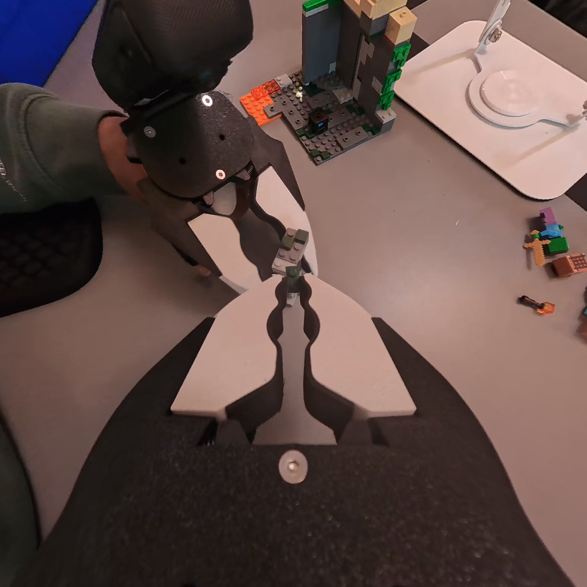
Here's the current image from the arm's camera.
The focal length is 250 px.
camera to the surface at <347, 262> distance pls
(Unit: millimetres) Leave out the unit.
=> 238
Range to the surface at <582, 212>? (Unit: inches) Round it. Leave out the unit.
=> 10
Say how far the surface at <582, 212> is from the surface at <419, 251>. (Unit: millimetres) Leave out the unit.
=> 167
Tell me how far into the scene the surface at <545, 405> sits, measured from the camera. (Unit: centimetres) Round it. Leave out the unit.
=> 20
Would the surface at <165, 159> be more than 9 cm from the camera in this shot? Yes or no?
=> Yes
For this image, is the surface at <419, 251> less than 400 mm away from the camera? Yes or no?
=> Yes
